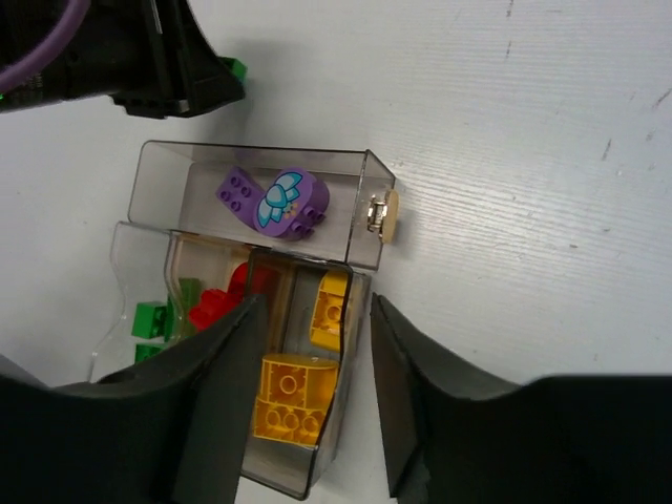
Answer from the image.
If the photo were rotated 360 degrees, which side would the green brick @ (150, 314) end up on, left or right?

left

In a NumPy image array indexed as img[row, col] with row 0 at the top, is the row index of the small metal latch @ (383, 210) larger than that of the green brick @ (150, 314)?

no

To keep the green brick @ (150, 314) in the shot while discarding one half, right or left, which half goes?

right

